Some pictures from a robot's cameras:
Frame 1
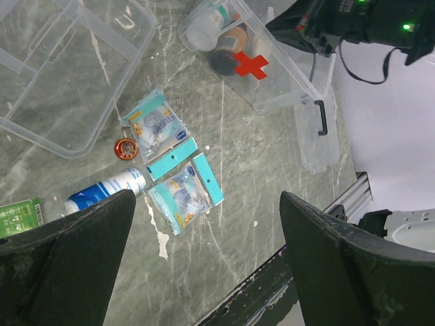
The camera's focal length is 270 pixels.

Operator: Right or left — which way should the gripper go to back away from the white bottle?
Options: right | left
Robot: right
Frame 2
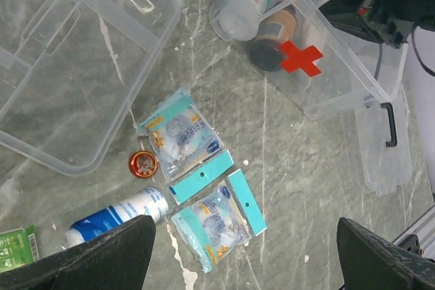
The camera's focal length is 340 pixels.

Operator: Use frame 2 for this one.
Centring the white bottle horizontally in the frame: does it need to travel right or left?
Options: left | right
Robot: right
